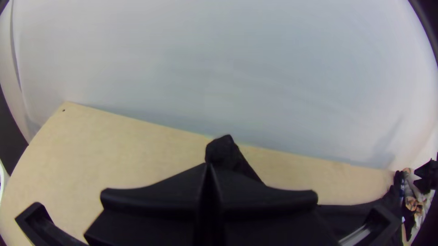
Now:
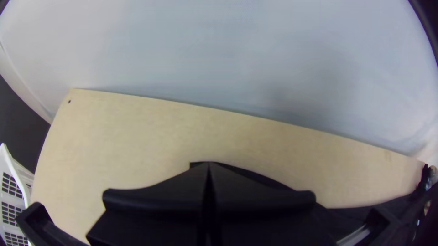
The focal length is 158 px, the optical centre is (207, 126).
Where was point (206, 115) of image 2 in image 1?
[168, 132]
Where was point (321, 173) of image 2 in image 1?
[259, 176]
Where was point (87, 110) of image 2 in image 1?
[79, 119]
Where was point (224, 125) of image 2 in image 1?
[180, 140]
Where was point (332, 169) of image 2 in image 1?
[270, 174]
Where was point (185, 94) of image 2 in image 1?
[155, 120]
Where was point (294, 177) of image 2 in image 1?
hidden
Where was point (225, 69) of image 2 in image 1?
[184, 102]
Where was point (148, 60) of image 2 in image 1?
[134, 90]
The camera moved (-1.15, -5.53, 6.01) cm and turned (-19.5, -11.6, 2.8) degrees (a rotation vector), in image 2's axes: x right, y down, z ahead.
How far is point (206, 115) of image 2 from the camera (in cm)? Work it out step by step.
Match in image 1: (168, 132)
Lens distortion: small
Corrected for the turn = (168, 132) rotated by (19.5, 11.6, -2.8) degrees = (199, 78)
Shift in y = 78 − 115 = -37 px
Pixels from centre = 78 − 126 = -48 px
Depth = (focal length × move down − pixels from centre × move ahead) / shift = (158 × (-5.53) − (-48) × 6.01) / (-37) = (-873.74 − (-288.48)) / (-37) = -585.26 / (-37) = 15.8 cm
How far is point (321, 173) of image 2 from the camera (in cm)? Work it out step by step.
Match in image 1: (259, 176)
Lens distortion: too large to triangulate
Estimated depth ≈ 13.4 cm
